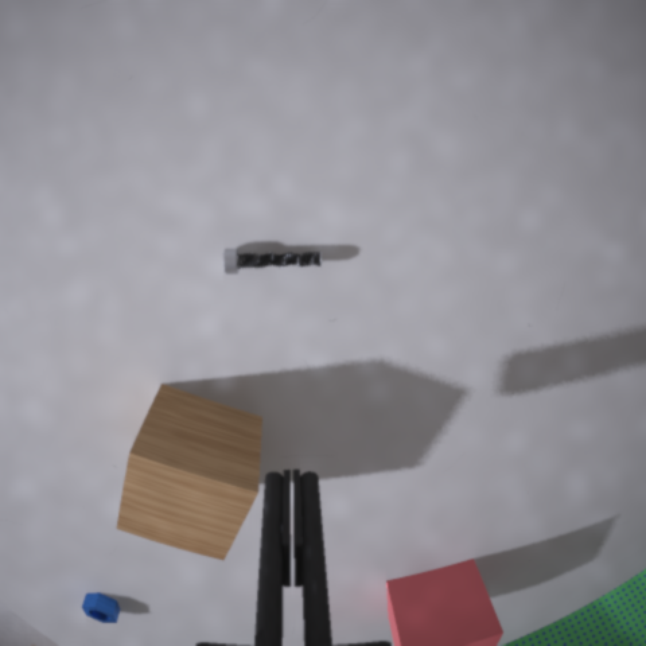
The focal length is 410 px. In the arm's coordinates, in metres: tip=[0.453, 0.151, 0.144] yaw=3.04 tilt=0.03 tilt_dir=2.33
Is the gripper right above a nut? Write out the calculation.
Nut: pixel (101, 604)
Where the gripper would land: (288, 407)
Offset right in the image ≈ -0.139 m
Offset up in the image ≈ -0.177 m
Image right, in the arm's axes = (cos(yaw), sin(yaw)) = (cos(3.04), sin(3.04)) = (-0.995, 0.101)
Image up, in the arm's axes = (-sin(yaw), cos(yaw)) = (-0.101, -0.995)
Move = offset right * image right + offset up * image up = -0.139 * (-0.995, 0.101) + (-0.177) * (-0.101, -0.995) = (0.156, 0.162) m
New position = tip + move = (0.453, 0.151) + (0.156, 0.162) = (0.609, 0.313) m
Distance to move = sqrt(0.156^2 + 0.162^2) = 0.225 m
Lined up (within 0.02 m)? 0.225 >= 0.02, so no
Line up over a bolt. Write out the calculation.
Bolt: pixel (267, 260)
Where the gripper would land: (288, 407)
Offset right in the image ≈ -0.007 m
Offset up in the image ≈ 0.066 m
Image right, in the arm's axes = (cos(yaw), sin(yaw)) = (cos(3.04), sin(3.04)) = (-0.995, 0.101)
Image up, in the arm's axes = (-sin(yaw), cos(yaw)) = (-0.101, -0.995)
Move = offset right * image right + offset up * image up = -0.007 * (-0.995, 0.101) + 0.066 * (-0.101, -0.995) = (0.000, -0.066) m
New position = tip + move = (0.453, 0.151) + (0.000, -0.066) = (0.453, 0.085) m
Distance to move = sqrt(0.000^2 + (-0.066)^2) = 0.066 m
Already lined up (within 0.02 m)? 0.066 >= 0.02, so no
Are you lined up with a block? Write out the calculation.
Block: pixel (443, 608)
Where the gripper would land: (288, 407)
Offset right in the image ≈ 0.094 m
Offset up in the image ≈ -0.140 m
Image right, in the arm's axes = (cos(yaw), sin(yaw)) = (cos(3.04), sin(3.04)) = (-0.995, 0.101)
Image up, in the arm's axes = (-sin(yaw), cos(yaw)) = (-0.101, -0.995)
Move = offset right * image right + offset up * image up = 0.094 * (-0.995, 0.101) + (-0.140) * (-0.101, -0.995) = (-0.079, 0.149) m
New position = tip + move = (0.453, 0.151) + (-0.079, 0.149) = (0.374, 0.300) m
Distance to move = sqrt((-0.079)^2 + 0.149^2) = 0.169 m
Lined up (within 0.02 m)? 0.169 >= 0.02, so no
